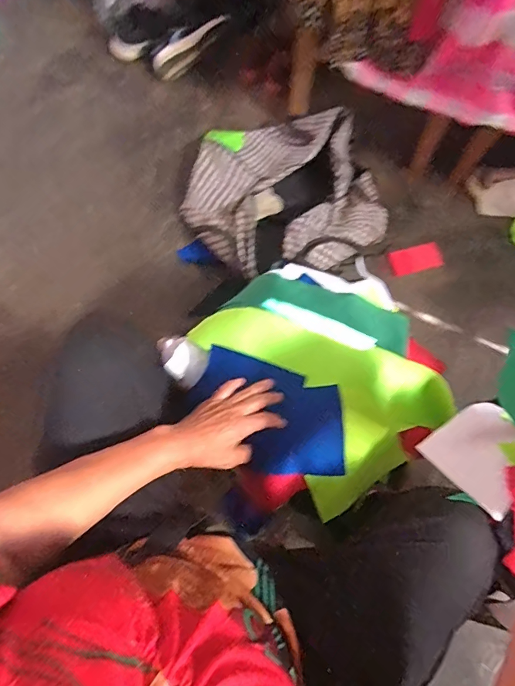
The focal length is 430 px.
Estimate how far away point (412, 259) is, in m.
1.111
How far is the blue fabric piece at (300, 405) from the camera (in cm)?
61.3
